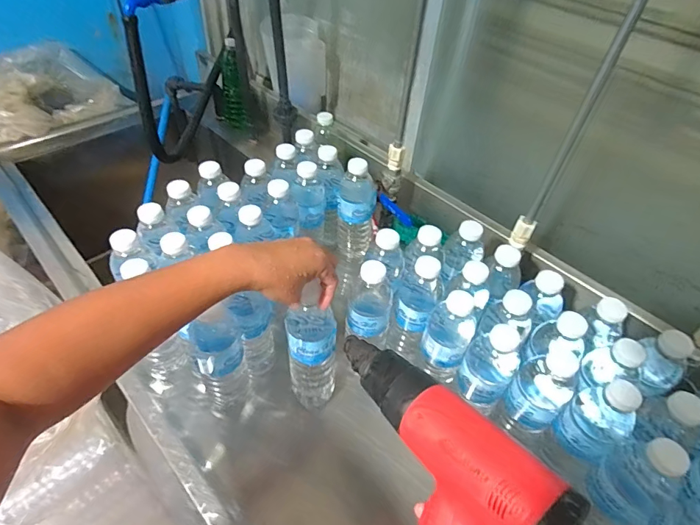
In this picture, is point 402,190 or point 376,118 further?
point 376,118

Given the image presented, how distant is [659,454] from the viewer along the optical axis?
0.39 m

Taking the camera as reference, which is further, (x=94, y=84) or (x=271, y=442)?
(x=94, y=84)

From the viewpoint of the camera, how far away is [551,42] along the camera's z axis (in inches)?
30.61

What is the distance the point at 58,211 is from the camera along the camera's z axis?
1.11 meters

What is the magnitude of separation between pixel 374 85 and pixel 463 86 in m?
0.21

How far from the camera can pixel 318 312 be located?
50.7 centimetres

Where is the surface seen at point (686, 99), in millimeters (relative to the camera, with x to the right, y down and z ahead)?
(581, -281, 724)

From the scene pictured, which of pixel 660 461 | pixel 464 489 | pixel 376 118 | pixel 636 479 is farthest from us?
pixel 376 118

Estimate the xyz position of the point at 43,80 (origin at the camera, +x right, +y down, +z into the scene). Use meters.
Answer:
(-0.816, -0.485, 1.118)

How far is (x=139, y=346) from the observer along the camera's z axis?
1.103ft

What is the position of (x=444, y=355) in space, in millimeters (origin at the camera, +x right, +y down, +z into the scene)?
(120, 118, 534)

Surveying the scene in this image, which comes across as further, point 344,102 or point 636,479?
point 344,102

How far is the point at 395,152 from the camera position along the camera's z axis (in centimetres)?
71.6

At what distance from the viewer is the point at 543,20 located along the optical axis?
0.77 meters

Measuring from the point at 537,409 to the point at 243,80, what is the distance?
967 mm

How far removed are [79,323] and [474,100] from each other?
801 millimetres

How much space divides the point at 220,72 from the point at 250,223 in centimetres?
69.3

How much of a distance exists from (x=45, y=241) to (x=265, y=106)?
57.8 centimetres

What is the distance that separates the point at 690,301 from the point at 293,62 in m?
0.97

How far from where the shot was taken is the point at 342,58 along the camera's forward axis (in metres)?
1.01

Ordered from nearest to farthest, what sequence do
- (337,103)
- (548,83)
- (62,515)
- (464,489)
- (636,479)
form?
1. (464,489)
2. (636,479)
3. (62,515)
4. (548,83)
5. (337,103)

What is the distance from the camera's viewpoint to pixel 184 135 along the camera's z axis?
1.04 metres
